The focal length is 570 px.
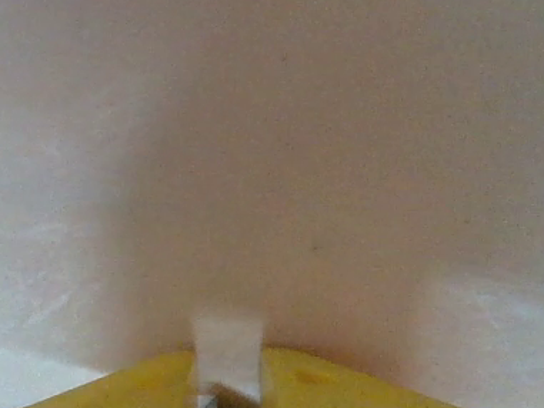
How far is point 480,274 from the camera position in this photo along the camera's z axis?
0.268ft

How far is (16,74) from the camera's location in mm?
70

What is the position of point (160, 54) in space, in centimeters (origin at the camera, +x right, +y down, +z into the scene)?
(-1.4, -1.8, 6.8)

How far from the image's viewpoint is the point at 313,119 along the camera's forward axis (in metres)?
0.071

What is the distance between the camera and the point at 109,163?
0.076 m

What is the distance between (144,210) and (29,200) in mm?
18

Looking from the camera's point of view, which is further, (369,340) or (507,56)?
(369,340)

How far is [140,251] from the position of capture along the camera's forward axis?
3.27 inches

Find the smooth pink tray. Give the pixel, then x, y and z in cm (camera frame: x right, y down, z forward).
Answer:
(360,110), at (1.1, -1.2, 7.0)

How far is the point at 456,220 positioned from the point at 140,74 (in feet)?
0.149

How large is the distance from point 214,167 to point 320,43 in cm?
2.1

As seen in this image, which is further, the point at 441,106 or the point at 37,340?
the point at 37,340

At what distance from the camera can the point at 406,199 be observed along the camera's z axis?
7.6cm

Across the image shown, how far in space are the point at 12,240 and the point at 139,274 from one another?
2.0 cm

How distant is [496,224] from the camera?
7.8 cm

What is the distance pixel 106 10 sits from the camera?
66 millimetres

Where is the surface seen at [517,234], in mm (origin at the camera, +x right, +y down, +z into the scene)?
(32, 4, 78)

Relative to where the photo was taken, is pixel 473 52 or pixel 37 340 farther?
pixel 37 340
